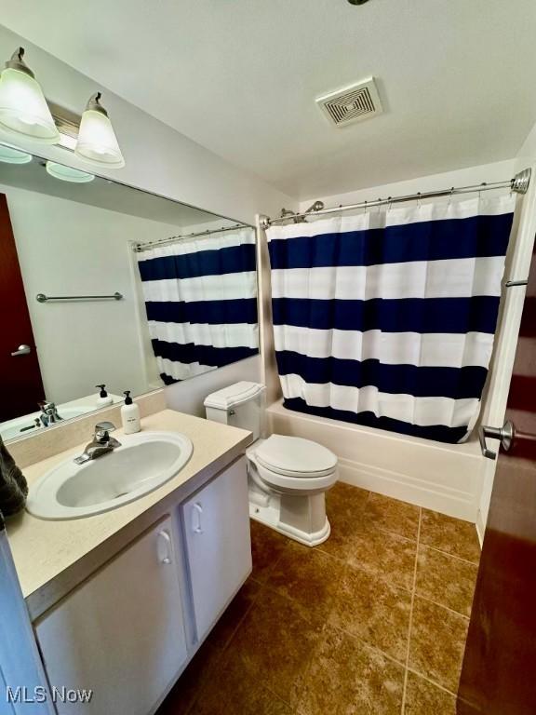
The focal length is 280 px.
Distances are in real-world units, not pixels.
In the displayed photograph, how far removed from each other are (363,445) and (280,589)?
3.24 feet

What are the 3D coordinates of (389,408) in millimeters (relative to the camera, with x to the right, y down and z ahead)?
(813, 340, 1870)

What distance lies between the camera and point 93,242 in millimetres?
1114

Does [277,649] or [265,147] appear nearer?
[277,649]

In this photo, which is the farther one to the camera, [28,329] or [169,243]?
[169,243]

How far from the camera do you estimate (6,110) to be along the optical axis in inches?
30.7

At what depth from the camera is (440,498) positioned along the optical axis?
171 centimetres

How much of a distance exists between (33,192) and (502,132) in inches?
84.9

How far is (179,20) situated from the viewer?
868mm

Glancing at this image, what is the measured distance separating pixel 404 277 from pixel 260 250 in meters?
1.03

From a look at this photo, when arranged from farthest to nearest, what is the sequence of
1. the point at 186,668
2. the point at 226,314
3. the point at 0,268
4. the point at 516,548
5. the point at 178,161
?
the point at 226,314 > the point at 178,161 > the point at 186,668 > the point at 0,268 > the point at 516,548

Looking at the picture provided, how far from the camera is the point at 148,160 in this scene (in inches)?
50.3

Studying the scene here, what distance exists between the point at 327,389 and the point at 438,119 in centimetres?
162

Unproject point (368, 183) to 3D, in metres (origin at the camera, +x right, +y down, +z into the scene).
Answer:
(0.76, -1.31, 2.11)

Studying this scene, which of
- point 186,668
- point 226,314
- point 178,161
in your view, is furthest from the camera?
point 226,314

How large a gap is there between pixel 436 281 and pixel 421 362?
1.58 feet

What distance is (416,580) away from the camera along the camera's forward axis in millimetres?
1317

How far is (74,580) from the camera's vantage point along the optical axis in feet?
1.97

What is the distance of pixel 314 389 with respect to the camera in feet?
6.89

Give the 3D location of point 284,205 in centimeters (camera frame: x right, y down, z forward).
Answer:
(13, -126, 231)

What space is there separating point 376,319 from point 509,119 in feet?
3.66

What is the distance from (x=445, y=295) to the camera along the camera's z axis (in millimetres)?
1592
